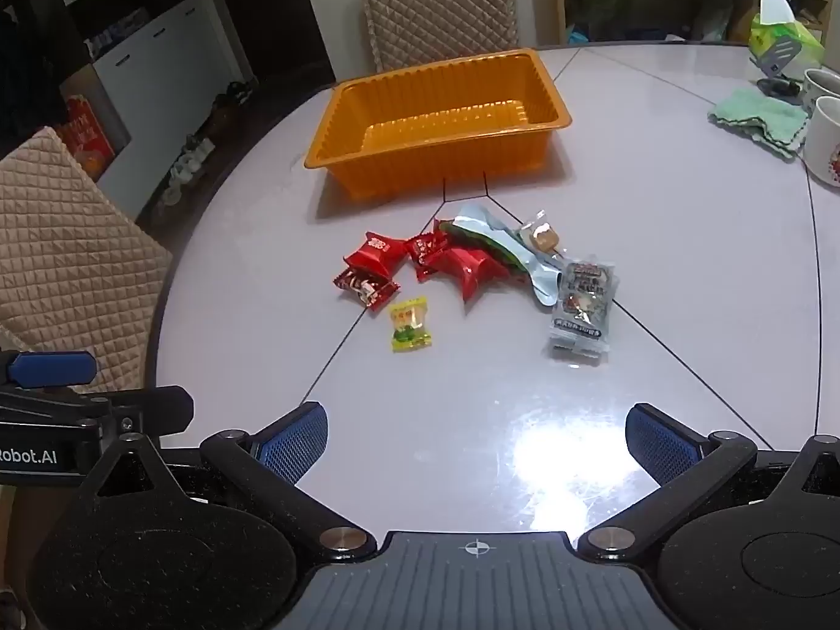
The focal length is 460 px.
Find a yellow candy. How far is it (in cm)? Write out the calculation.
Position in the image: (409, 325)
Opposite edges: (406, 300), (412, 350)
Size in pixels = √((412 − 406)² + (350 − 300)²) = 50 px
Physical size ≈ 4.2 cm
Depth = focal length × physical size ÷ size in pixels = 460 × 4.2 ÷ 50 = 38.6 cm
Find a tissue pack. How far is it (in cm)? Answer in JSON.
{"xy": [784, 36], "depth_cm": 50.4}
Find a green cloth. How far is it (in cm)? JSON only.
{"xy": [763, 122], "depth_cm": 45.2}
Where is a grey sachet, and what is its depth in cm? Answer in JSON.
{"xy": [580, 311], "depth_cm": 33.4}
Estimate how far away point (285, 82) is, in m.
2.71
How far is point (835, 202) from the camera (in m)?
0.40
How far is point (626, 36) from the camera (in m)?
1.26
